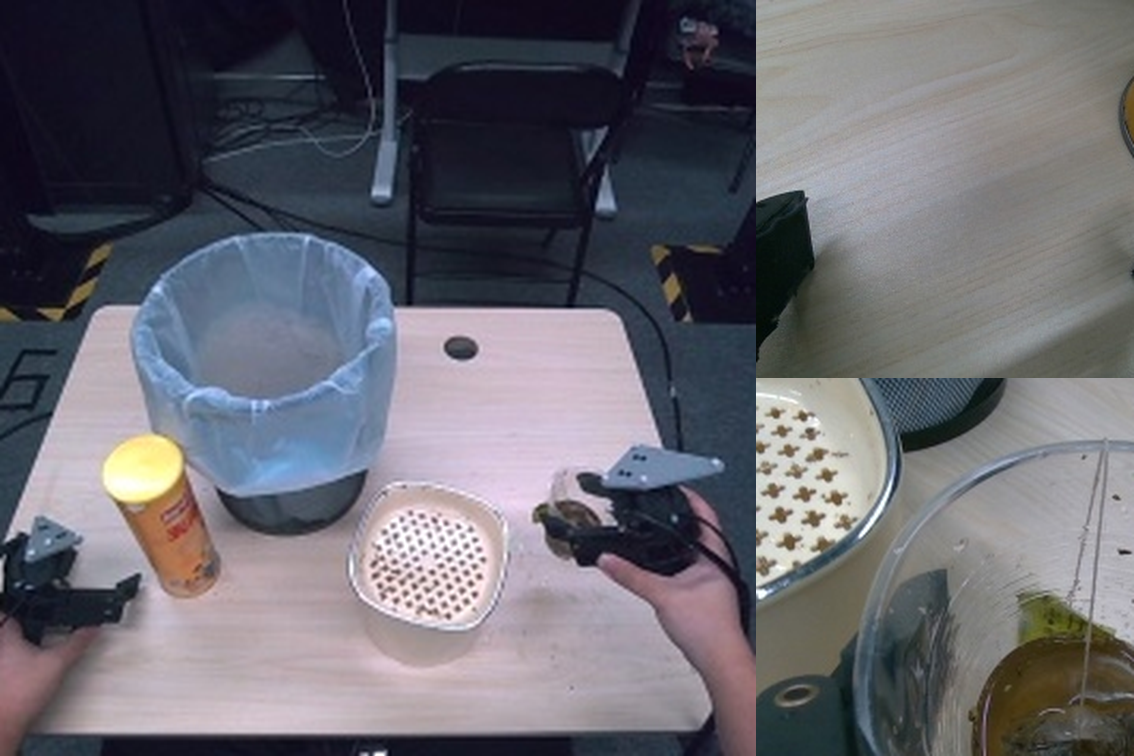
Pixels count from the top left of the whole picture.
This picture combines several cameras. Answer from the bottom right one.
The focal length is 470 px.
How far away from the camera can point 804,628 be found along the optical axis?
138 mm

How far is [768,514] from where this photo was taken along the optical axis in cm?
17.2

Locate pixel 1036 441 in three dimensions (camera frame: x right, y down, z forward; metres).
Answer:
(0.067, -0.092, 0.338)

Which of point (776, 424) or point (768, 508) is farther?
point (776, 424)

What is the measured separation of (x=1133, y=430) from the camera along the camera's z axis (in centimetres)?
33.7

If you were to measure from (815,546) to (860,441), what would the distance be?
4.6 centimetres

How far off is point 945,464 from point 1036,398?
102mm

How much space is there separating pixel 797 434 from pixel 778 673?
0.095 m

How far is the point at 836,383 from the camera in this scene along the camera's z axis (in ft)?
0.619

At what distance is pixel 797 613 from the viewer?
13.2cm

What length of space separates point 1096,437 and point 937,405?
0.387ft

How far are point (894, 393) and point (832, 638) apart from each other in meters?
0.211

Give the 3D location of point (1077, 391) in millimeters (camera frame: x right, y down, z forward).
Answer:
(107, -143, 368)

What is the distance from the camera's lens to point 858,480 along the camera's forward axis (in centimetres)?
17.8

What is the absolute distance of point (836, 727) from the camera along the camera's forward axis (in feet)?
0.210

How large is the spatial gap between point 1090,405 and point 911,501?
0.547ft

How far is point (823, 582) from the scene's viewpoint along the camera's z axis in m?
0.129

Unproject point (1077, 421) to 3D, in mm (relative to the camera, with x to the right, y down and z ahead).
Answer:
(101, -112, 347)

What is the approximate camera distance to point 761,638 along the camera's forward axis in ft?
0.435
